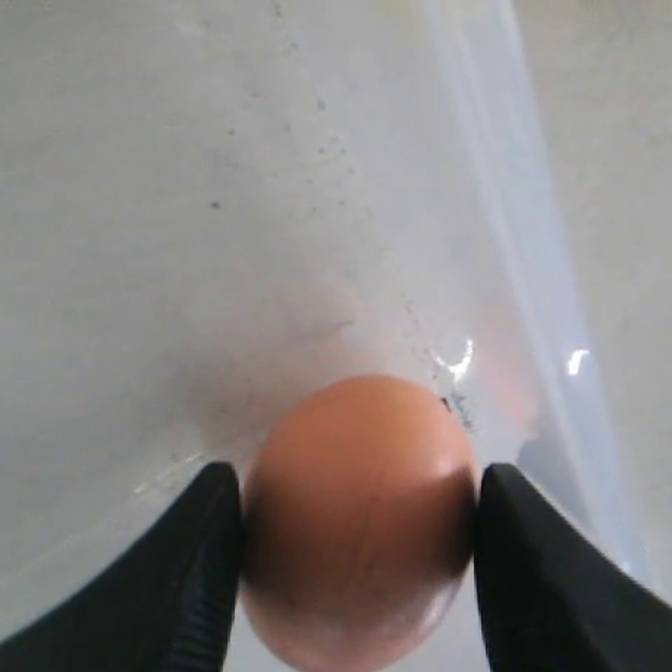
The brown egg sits 4.3 in from the camera.
